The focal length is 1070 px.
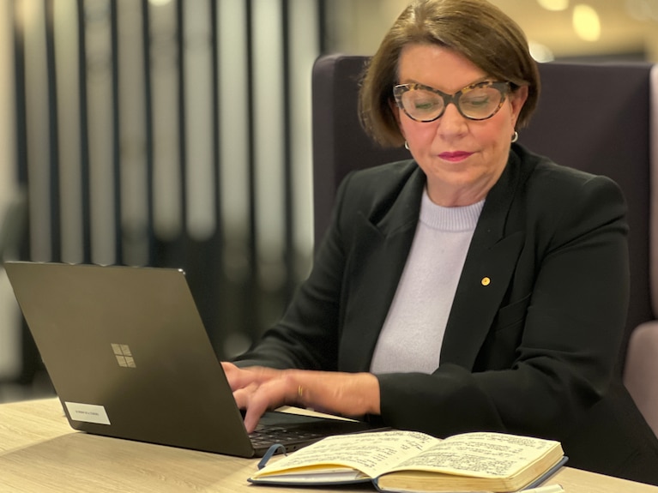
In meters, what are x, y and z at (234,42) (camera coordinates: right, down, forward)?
(-0.39, -0.84, 4.38)

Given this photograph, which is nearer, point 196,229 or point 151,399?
point 151,399

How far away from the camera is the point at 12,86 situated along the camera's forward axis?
4.00 meters

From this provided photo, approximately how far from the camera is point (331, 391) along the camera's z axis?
53.5 inches

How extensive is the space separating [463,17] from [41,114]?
2.72 metres

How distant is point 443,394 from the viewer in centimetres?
139

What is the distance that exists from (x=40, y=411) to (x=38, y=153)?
8.99 ft

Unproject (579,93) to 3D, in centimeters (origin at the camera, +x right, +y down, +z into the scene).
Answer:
(51, -31, 219)

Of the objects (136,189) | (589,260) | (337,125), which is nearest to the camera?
(589,260)

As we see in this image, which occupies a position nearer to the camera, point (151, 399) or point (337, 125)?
point (151, 399)

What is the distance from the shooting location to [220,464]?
113 centimetres

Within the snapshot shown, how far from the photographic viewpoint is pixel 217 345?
4389 mm

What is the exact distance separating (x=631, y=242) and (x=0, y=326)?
2.74 meters

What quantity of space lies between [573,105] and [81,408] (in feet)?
4.22

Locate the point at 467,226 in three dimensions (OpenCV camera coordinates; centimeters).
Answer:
(22, -3, 174)

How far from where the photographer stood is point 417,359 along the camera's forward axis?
1693 mm

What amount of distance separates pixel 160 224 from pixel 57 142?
52cm

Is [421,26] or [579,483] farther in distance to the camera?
[421,26]

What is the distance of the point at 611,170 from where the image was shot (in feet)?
7.17

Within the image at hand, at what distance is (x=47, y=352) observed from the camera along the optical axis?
131 centimetres

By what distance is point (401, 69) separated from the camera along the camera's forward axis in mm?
1751

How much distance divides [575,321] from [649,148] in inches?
32.1

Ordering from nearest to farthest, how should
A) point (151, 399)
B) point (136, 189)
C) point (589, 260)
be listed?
1. point (151, 399)
2. point (589, 260)
3. point (136, 189)
